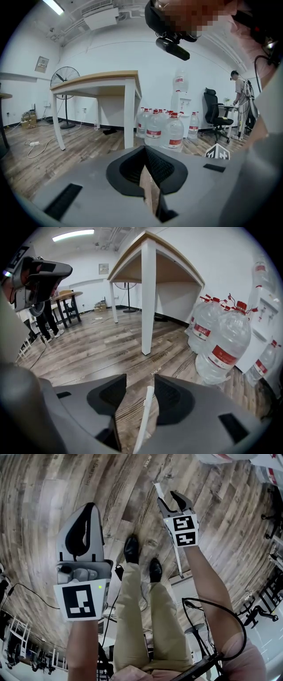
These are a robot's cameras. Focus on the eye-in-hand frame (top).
| depth reading for pixel (201, 106) | 138 cm |
| lens-to-pixel (97, 129) distance | 130 cm |
| estimated depth of pixel (187, 104) | 109 cm |
| pixel (197, 95) vs pixel (190, 128) farther | Pixel (197, 95) |
| pixel (107, 60) depth value | 123 cm |
| depth reading for pixel (108, 133) | 119 cm |
| pixel (190, 128) distance from pixel (201, 106) | 72 cm |
